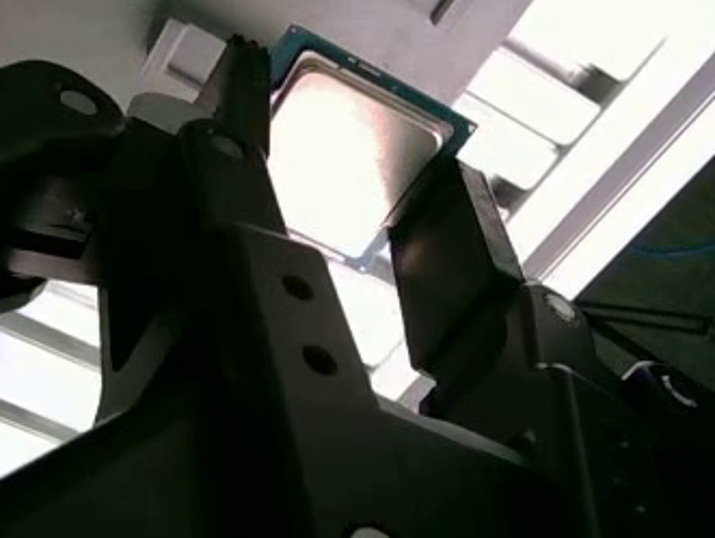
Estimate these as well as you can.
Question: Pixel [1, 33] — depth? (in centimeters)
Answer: ~20.5 cm

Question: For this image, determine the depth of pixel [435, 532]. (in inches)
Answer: ~2.9 in

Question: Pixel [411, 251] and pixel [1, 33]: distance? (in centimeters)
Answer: ~12.3 cm

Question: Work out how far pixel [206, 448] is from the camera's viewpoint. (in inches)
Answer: ~3.0 in

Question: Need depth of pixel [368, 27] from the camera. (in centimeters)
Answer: ~21.0 cm

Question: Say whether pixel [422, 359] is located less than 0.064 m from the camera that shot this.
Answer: no

